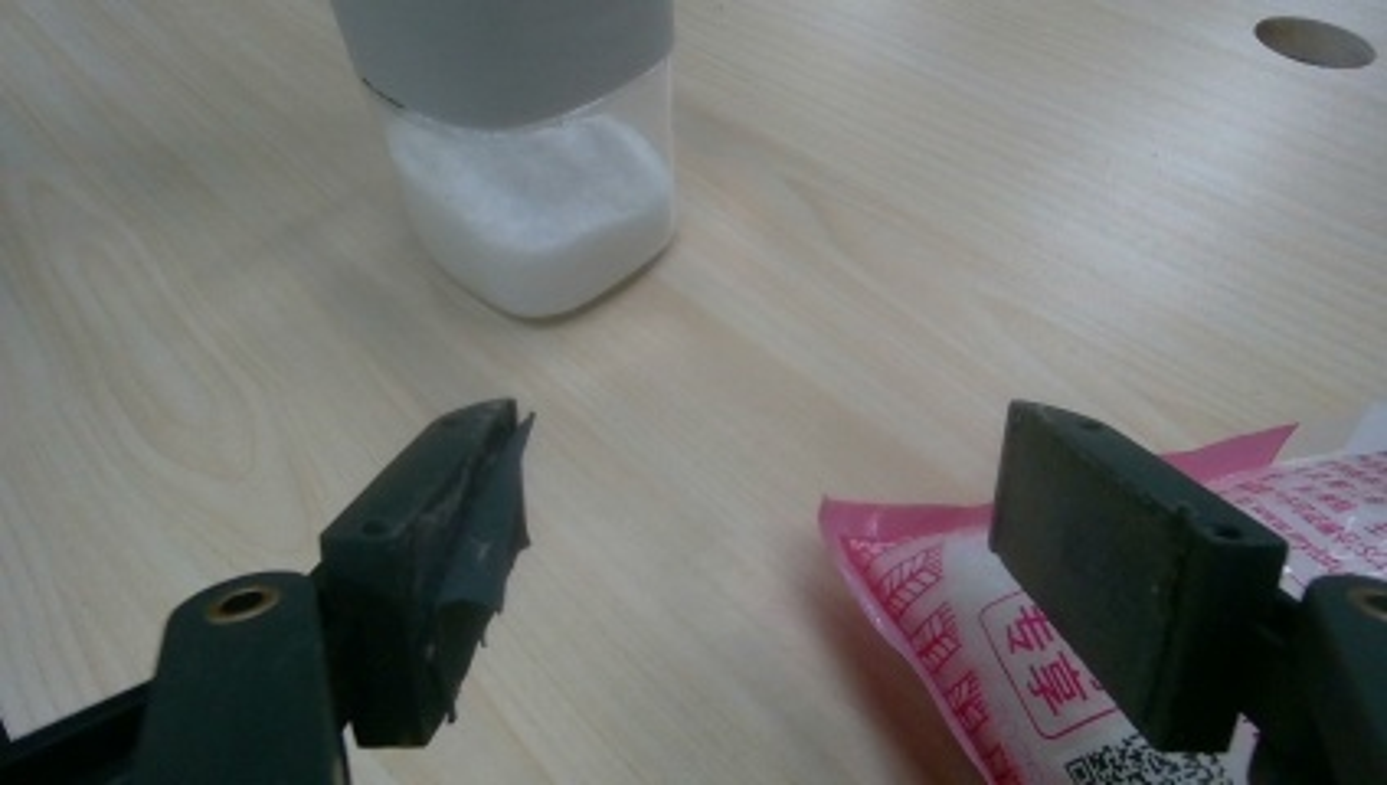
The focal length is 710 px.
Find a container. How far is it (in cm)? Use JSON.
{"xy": [518, 86], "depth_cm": 16.1}
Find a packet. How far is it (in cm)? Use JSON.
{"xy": [1041, 727], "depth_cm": 12.0}
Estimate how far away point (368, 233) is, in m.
0.24
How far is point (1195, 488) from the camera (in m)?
0.07
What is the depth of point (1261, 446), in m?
0.14
